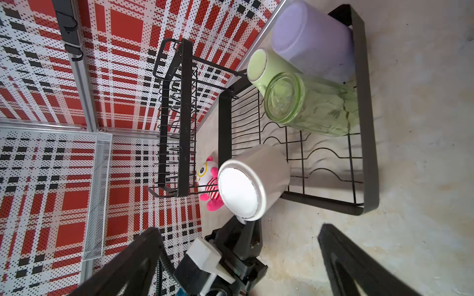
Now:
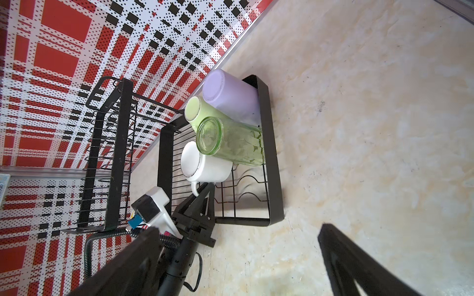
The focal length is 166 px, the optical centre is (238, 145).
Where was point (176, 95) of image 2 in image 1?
[233, 53]
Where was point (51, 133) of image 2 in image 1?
[133, 99]
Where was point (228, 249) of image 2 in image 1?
[291, 218]
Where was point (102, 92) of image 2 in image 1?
[165, 56]
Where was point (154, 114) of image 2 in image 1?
[211, 76]
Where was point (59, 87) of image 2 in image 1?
[132, 55]
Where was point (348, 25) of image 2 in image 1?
out of view
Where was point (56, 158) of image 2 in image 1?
[139, 121]
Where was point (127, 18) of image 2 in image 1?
out of view
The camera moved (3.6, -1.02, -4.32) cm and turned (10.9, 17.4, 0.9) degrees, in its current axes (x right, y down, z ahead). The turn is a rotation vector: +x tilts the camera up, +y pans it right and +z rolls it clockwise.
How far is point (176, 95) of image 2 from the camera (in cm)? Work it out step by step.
Same point in image 1: (233, 53)
Lens distortion: small, but non-square pixels can throw off triangulation
Estimated depth ~ 67.2 cm
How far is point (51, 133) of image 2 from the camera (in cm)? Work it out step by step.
Same point in image 1: (133, 99)
Lens distortion: small
Without the rotation = (133, 99) rotated by (-10.9, -17.4, -0.9) degrees = (49, 126)
Shift in y = 126 - 133 = -7 px, too small to triangulate
Estimated depth ~ 58.7 cm
